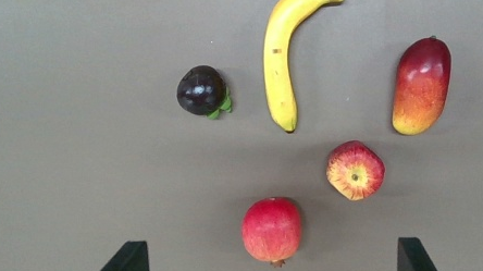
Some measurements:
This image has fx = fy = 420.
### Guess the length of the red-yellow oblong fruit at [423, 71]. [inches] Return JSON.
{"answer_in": 4.5}

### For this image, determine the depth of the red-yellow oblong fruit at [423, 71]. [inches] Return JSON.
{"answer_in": 19.4}

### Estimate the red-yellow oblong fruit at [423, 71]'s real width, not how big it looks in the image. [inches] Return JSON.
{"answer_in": 2.3}

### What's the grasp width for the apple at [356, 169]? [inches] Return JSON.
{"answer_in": 2.8}

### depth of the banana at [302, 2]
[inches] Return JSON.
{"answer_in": 20.3}

